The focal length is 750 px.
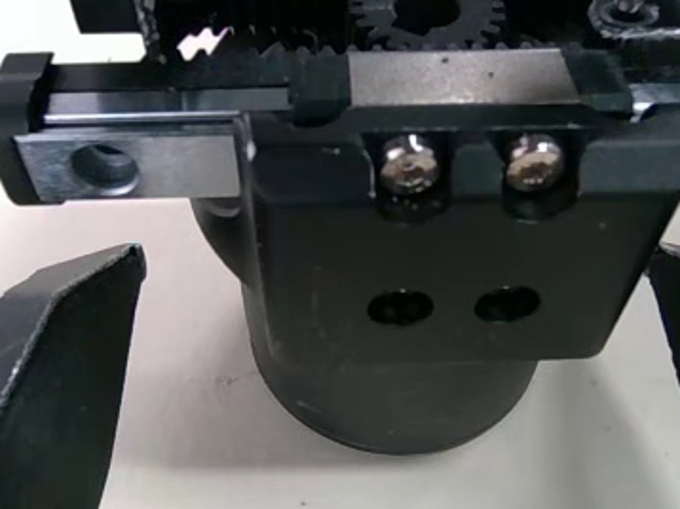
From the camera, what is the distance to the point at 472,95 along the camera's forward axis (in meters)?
0.061

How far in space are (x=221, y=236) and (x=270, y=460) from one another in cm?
4.3

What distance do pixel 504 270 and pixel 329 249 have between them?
0.63 inches

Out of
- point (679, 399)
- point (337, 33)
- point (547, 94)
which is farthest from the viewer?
point (679, 399)

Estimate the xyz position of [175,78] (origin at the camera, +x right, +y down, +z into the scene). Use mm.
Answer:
(-15, -17, 69)

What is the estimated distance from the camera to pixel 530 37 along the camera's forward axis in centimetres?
8.0

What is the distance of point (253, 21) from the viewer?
0.258ft

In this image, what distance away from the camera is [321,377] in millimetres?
95

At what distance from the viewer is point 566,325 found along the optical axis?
0.242 ft

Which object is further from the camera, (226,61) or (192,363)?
(192,363)

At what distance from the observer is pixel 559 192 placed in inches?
2.46

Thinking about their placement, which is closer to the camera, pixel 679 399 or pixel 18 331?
pixel 18 331

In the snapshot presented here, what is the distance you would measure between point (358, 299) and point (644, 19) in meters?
0.036

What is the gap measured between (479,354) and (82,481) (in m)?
0.044

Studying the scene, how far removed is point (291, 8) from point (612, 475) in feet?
0.254

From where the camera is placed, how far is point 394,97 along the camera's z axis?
6.1 centimetres

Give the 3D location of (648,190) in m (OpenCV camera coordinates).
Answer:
(0.025, -0.005, 0.061)

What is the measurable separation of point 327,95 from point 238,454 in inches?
2.56

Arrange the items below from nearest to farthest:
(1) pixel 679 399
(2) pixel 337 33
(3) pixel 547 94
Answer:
(3) pixel 547 94
(2) pixel 337 33
(1) pixel 679 399

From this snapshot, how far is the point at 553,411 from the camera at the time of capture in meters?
0.113

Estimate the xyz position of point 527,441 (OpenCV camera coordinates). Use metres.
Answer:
(0.027, 0.027, 0.110)

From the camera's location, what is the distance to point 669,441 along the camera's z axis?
0.359 ft

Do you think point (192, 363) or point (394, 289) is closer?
point (394, 289)
